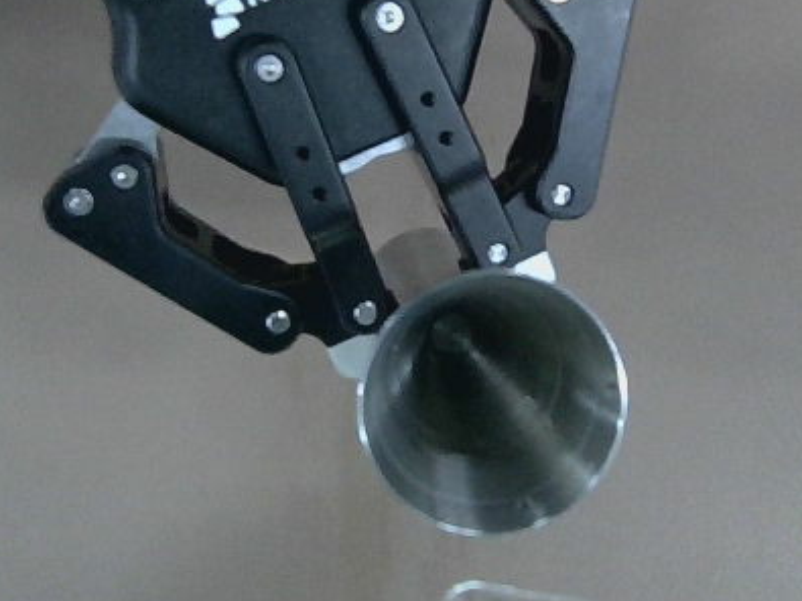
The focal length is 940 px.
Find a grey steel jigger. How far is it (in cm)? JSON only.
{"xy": [492, 392], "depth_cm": 19.7}
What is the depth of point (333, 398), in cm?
36.3
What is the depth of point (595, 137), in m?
0.196
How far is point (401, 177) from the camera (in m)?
0.370
